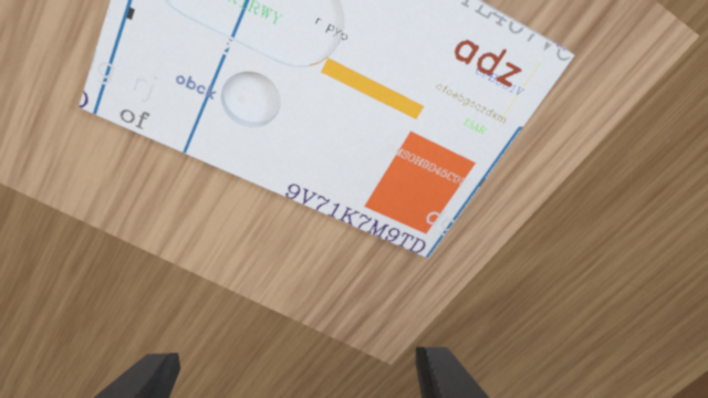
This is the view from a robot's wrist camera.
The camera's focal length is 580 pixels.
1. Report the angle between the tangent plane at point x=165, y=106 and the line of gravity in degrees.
90°
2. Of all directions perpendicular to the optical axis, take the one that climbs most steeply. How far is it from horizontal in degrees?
31°
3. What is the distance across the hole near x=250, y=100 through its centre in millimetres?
28 millimetres
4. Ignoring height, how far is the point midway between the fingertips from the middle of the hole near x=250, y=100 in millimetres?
37 millimetres
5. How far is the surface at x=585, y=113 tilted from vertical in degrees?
90°
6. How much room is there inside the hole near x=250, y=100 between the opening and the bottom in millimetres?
7 millimetres
